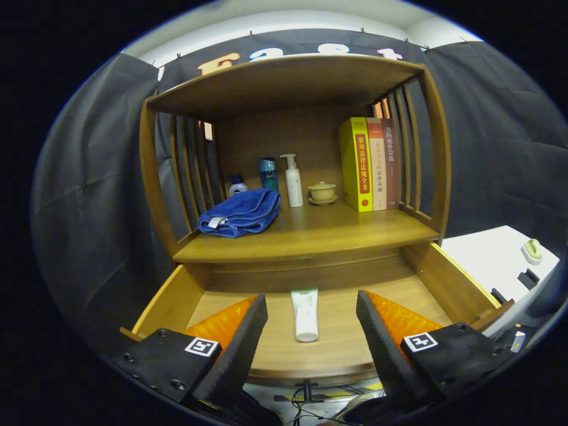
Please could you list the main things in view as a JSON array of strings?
["wooden shelf unit", "open drawer", "white tube", "blue towel", "teal bottle", "white pump bottle", "small bottle behind the towel", "lidded cup on a saucer", "thick books", "gripper fingers with orange parts", "black-and-white markers", "dark fabric backdrop", "colourful letter shapes", "white surface on the right", "cables"]
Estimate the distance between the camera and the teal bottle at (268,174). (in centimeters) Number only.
58.3
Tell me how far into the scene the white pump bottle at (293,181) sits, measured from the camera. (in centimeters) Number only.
59.3
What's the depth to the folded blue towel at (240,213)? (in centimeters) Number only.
44.8
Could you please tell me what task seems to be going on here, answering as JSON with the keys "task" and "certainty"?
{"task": "The gripper appears to be reaching toward a white tube in an open drawer, perhaps to pick it up or after placing it there", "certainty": "moderate, since a single photo does not show which"}
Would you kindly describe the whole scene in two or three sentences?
A wide-angle view shows a wooden shelf unit with slatted sides standing in front of dark fabric, with an open drawer at the bottom. The shelf holds a blue towel, some bottles, a small lidded cup and a row of thick books, while a white tube lies in the drawer. Two gripper fingers with orange parts and black-and-white markers reach in from the bottom of the view.
